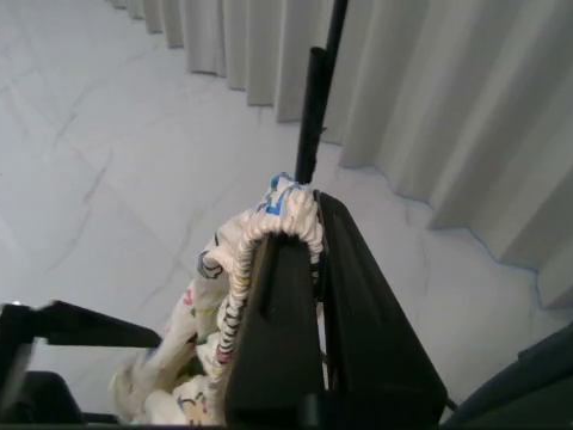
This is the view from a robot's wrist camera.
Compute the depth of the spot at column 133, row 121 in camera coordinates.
Approx. 1595 millimeters.

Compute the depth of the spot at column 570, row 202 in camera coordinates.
Approx. 1046 millimeters.

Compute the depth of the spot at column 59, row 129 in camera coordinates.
Approx. 1518 millimeters.

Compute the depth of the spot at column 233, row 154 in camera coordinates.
Approx. 1528 millimeters.

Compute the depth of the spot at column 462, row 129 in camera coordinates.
Approx. 1176 millimeters.

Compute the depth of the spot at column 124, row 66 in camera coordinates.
Approx. 1851 millimeters.

